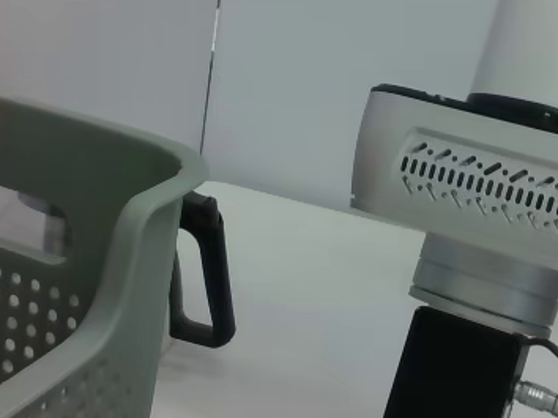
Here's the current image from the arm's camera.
What's the camera depth reading for the spot at pixel (271,144)? Give it in centimeters.
Close to 96.1 cm.

How do the spot at pixel (342,3) and the spot at pixel (364,289) compare, which is closer to the camera?
Going with the spot at pixel (364,289).

Please tell me the depth of the spot at pixel (484,14) as seen from the camera. Give it in centimeters.
Somewhere near 85.7 cm.

From this vantage point, how far off is the spot at pixel (111,138)? Give it in centimeters.
The camera is 37.0 cm from the spot at pixel (111,138).

